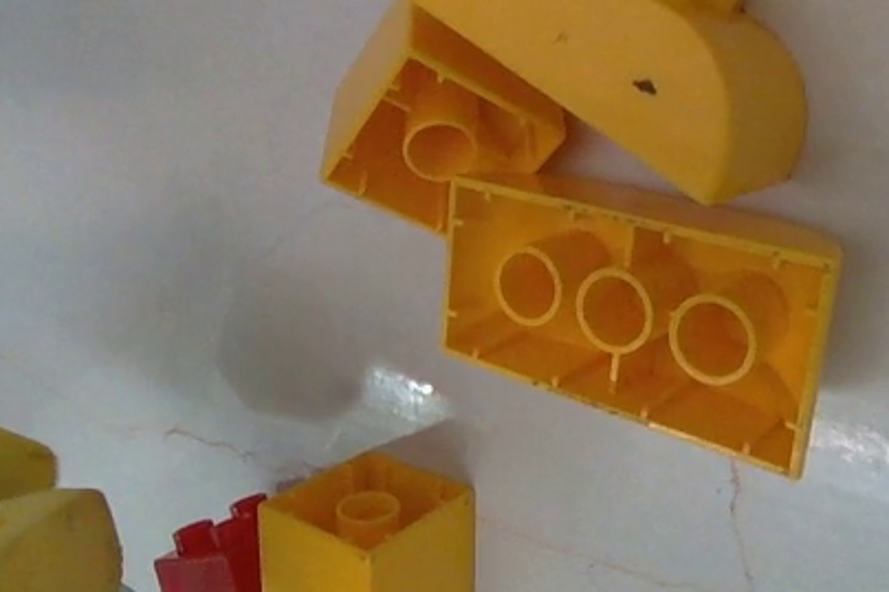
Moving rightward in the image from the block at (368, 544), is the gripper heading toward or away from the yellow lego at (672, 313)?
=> toward
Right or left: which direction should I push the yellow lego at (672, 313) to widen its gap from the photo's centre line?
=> right
